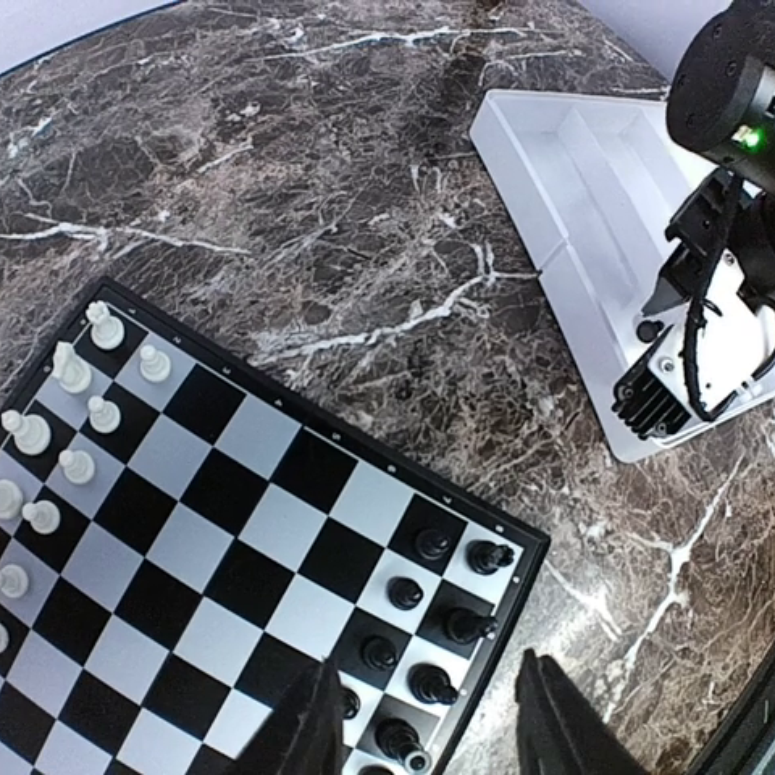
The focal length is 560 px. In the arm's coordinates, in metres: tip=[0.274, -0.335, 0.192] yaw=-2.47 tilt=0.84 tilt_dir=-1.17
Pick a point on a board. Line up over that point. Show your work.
Board: pixel (234, 540)
Where the gripper would land: (331, 633)
Gap right in the picture ~ -0.046 m
Gap up in the picture ~ 0.042 m
Picture right, in the arm's axes = (cos(yaw), sin(yaw)) = (cos(-2.47), sin(-2.47)) = (-0.783, -0.622)
Picture up, in the arm's axes = (-sin(yaw), cos(yaw)) = (0.622, -0.783)
Move = gap right * picture right + gap up * picture up = -0.046 * (-0.783, -0.622) + 0.042 * (0.622, -0.783) = (0.062, -0.004) m
New position = tip + move = (0.274, -0.335) + (0.062, -0.004) = (0.336, -0.339) m
Distance to move = sqrt(0.062**2 + (-0.004)**2) = 0.062 m
Lined up before moving (within 0.02 m)? 0.062 >= 0.02, so no
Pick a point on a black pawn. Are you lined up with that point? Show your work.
Black pawn: pixel (486, 556)
Where the gripper would land: (331, 633)
Gap right in the picture ~ 0.071 m
Gap up in the picture ~ 0.037 m
Picture right, in the arm's axes = (cos(yaw), sin(yaw)) = (cos(-2.47), sin(-2.47)) = (-0.783, -0.622)
Picture up, in the arm's axes = (-sin(yaw), cos(yaw)) = (0.622, -0.783)
Move = gap right * picture right + gap up * picture up = 0.071 * (-0.783, -0.622) + 0.037 * (0.622, -0.783) = (-0.033, -0.073) m
New position = tip + move = (0.274, -0.335) + (-0.033, -0.073) = (0.241, -0.408) m
Distance to move = sqrt((-0.033)**2 + (-0.073)**2) = 0.080 m
Lined up (within 0.02 m)? 0.080 >= 0.02, so no
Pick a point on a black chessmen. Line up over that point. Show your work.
Black chessmen: pixel (433, 687)
Where the gripper would land: (331, 633)
Gap right in the picture ~ 0.046 m
Gap up in the picture ~ -0.026 m
Picture right, in the arm's axes = (cos(yaw), sin(yaw)) = (cos(-2.47), sin(-2.47)) = (-0.783, -0.622)
Picture up, in the arm's axes = (-sin(yaw), cos(yaw)) = (0.622, -0.783)
Move = gap right * picture right + gap up * picture up = 0.046 * (-0.783, -0.622) + (-0.026) * (0.622, -0.783) = (-0.052, -0.008) m
New position = tip + move = (0.274, -0.335) + (-0.052, -0.008) = (0.222, -0.343) m
Distance to move = sqrt((-0.052)**2 + (-0.008)**2) = 0.053 m
Lined up before moving (within 0.02 m)? 0.053 >= 0.02, so no
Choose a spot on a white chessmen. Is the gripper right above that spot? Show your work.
White chessmen: pixel (31, 431)
Where the gripper would land: (331, 633)
Gap right in the picture ~ -0.152 m
Gap up in the picture ~ 0.081 m
Picture right, in the arm's axes = (cos(yaw), sin(yaw)) = (cos(-2.47), sin(-2.47)) = (-0.783, -0.622)
Picture up, in the arm's axes = (-sin(yaw), cos(yaw)) = (0.622, -0.783)
Move = gap right * picture right + gap up * picture up = -0.152 * (-0.783, -0.622) + 0.081 * (0.622, -0.783) = (0.169, 0.031) m
New position = tip + move = (0.274, -0.335) + (0.169, 0.031) = (0.443, -0.304) m
Distance to move = sqrt(0.169**2 + 0.031**2) = 0.172 m
Lined up (within 0.02 m)? 0.172 >= 0.02, so no
